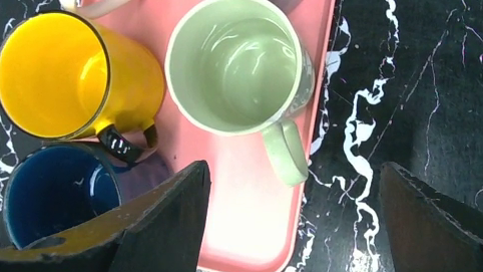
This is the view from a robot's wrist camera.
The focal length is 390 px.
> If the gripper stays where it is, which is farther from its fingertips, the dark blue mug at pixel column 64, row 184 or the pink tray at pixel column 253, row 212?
The dark blue mug.
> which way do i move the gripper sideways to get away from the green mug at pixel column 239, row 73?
Right.
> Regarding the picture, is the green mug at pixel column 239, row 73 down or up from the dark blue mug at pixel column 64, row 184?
Up.
